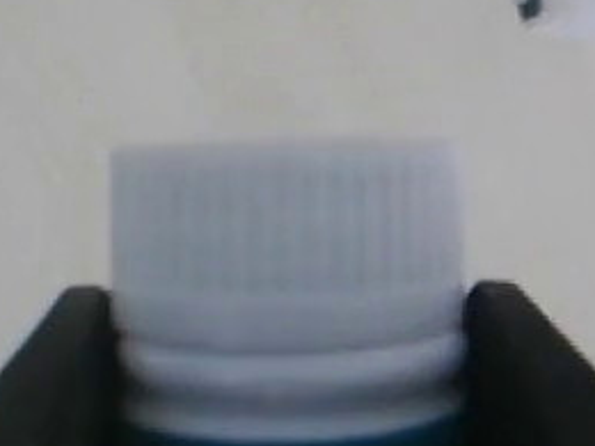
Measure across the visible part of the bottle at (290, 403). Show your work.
Real span ≈ 3.1 cm
Edge pixels: (124, 406), (458, 401)
Span in pixels = sqrt((458 - 124)^2 + (406 - 401)^2) = 334 px
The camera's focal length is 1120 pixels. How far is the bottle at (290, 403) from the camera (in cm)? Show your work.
Depth = focal length * real span / span in pixels = 1120 * 3.1 / 334 = 10.4 cm
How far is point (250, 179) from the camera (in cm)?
10.1
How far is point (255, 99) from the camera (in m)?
0.279
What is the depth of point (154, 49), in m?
0.268
